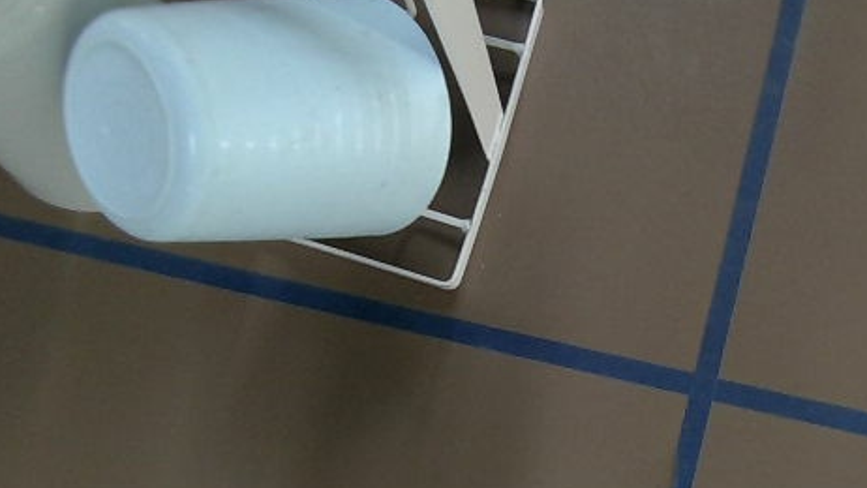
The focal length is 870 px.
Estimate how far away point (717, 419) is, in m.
0.362
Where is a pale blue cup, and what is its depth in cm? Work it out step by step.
Location: (263, 115)
Endpoints: (67, 125), (449, 110)
Apparent size = sqrt((449 - 67)**2 + (125 - 110)**2) = 382 px
Real size ~ 10.0 cm
Distance = focal length * real size / apparent size = 870 * 10.0 / 382 = 22.8 cm
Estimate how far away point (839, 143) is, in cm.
36.6
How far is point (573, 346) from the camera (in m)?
0.364
